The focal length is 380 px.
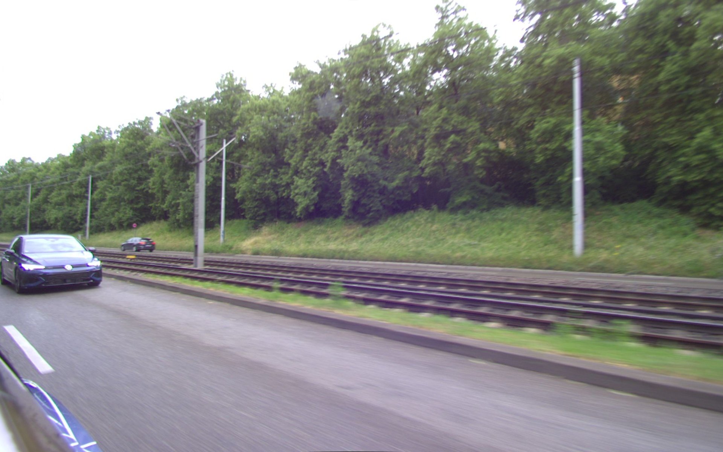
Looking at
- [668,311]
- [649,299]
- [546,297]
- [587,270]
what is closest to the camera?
[668,311]

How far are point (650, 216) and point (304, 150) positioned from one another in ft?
85.1

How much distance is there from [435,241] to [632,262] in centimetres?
1041

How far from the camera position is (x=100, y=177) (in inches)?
2458

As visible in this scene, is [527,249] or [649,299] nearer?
[649,299]

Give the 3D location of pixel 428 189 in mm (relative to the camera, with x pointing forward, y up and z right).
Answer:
(39230, 3553, 7560)

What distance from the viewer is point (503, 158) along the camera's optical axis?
113 feet

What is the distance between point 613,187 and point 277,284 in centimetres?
2810

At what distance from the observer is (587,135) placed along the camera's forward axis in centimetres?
2008

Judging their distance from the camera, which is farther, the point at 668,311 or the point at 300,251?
the point at 300,251

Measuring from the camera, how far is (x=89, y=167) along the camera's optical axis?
63.2 meters

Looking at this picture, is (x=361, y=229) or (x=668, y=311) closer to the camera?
(x=668, y=311)

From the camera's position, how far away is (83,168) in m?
67.0

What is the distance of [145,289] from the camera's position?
10.1 meters

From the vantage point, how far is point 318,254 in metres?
27.9

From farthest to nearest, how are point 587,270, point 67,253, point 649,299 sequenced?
point 587,270
point 67,253
point 649,299

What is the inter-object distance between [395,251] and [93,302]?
725 inches

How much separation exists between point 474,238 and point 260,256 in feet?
57.2

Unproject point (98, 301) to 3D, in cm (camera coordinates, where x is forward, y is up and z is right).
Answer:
(825, -164, -567)

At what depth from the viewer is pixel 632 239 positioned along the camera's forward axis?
18.9 metres

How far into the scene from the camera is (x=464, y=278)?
13.5 m

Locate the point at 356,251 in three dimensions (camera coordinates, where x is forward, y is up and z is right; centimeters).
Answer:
(2612, -179, 5)

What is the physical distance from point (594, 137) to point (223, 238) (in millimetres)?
31284
